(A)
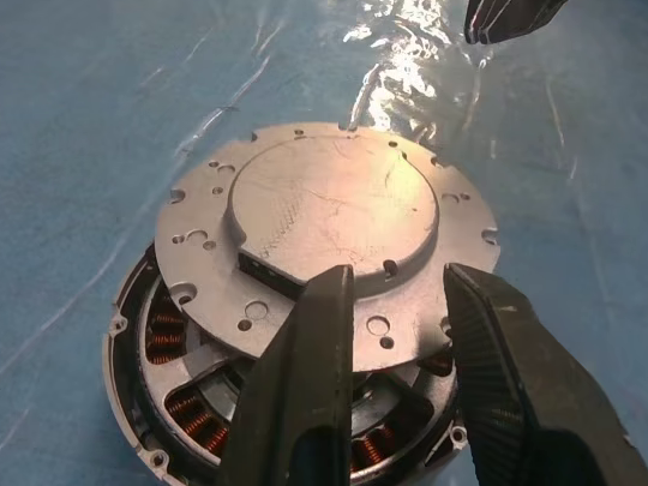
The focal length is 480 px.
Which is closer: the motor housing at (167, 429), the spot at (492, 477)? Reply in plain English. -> The spot at (492, 477).
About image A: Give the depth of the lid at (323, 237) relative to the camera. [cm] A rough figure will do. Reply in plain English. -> About 11 cm from the camera.
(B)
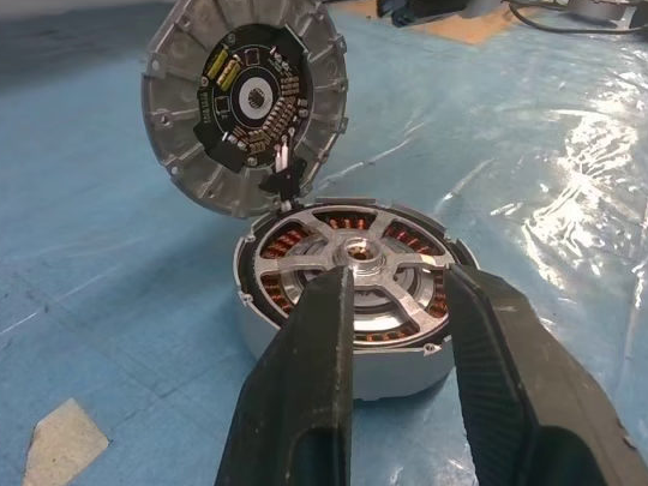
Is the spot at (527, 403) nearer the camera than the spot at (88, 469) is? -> yes
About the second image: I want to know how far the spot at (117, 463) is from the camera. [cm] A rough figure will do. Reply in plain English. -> 15 cm, roughly.
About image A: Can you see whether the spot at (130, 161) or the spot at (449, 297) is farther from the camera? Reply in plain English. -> The spot at (130, 161) is further.
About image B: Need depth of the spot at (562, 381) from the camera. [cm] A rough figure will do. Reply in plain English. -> 6 cm or so.
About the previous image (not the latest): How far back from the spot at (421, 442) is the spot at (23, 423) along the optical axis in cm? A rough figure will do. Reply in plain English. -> It's 2 cm deeper.
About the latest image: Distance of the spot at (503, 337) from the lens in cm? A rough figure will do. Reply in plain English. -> Its depth is about 7 cm.
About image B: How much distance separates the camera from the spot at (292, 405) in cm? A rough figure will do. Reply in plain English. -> Somewhere near 6 cm.
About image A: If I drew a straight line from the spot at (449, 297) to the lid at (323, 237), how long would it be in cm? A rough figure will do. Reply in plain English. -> I'd say 3 cm.
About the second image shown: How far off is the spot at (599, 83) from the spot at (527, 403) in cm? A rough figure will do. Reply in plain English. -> About 52 cm.
